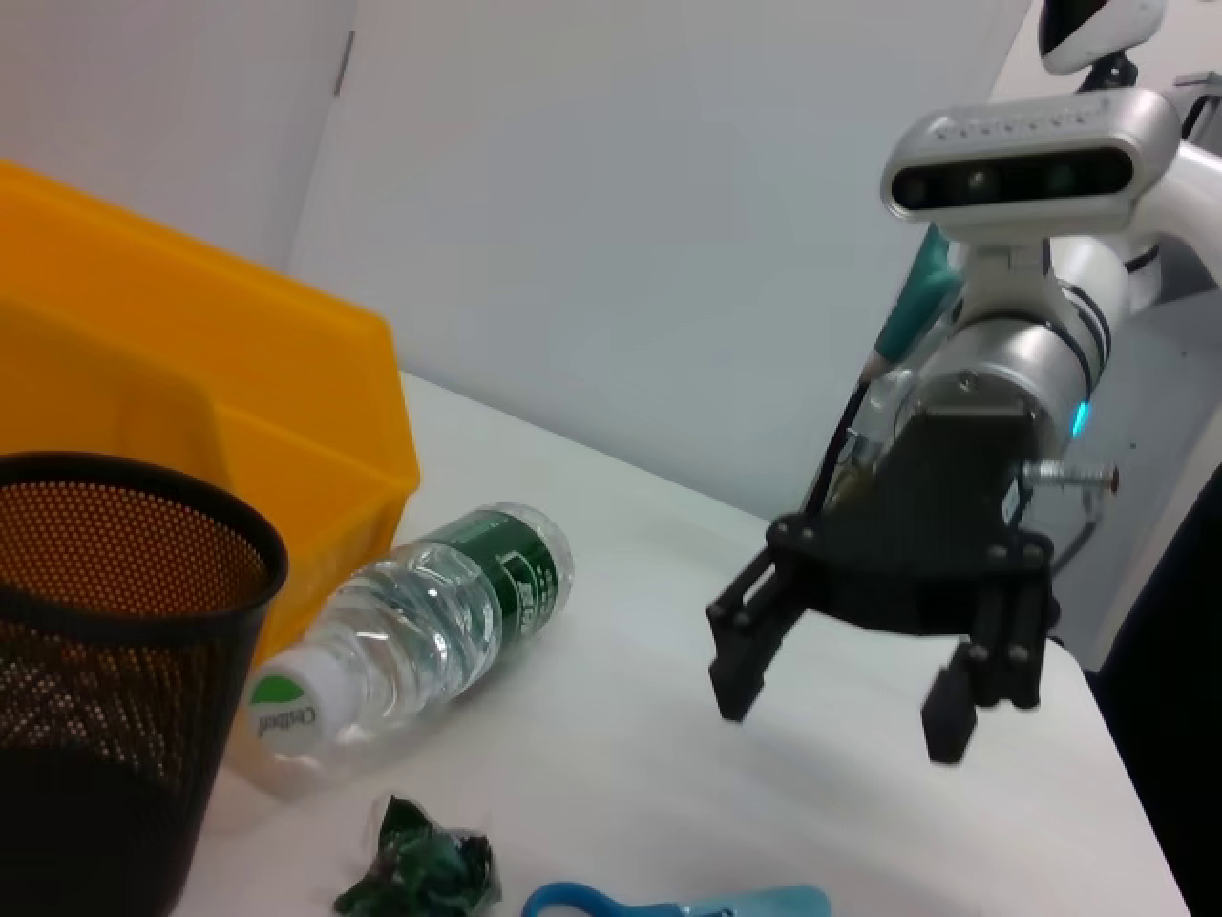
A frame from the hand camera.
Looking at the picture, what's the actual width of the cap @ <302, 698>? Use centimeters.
3.5
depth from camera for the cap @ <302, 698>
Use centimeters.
36.2
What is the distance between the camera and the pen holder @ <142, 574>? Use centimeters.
33.0
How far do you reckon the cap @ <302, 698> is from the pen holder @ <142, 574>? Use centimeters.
6.4
